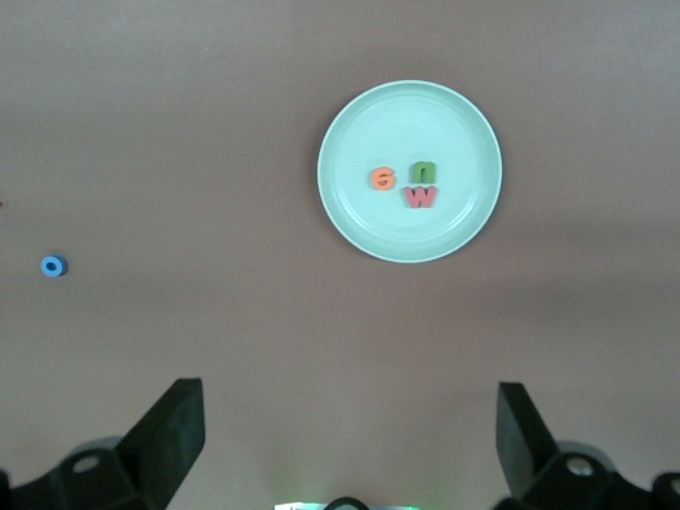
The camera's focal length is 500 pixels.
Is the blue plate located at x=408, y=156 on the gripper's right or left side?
right
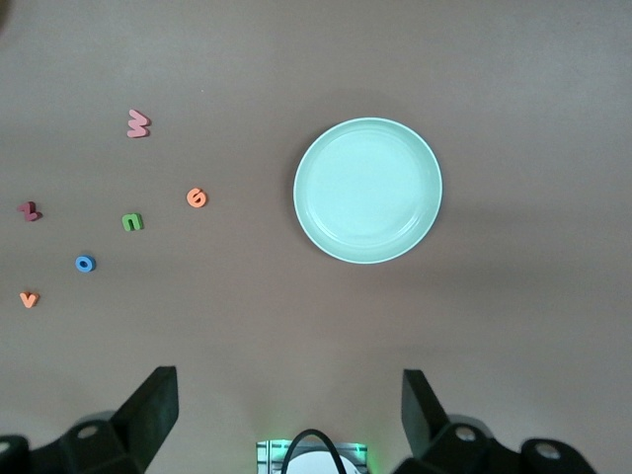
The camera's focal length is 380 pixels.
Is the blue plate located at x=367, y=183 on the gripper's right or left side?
right
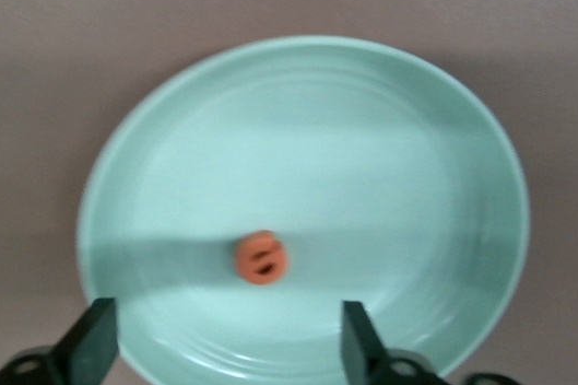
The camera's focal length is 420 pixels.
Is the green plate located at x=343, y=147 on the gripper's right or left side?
right
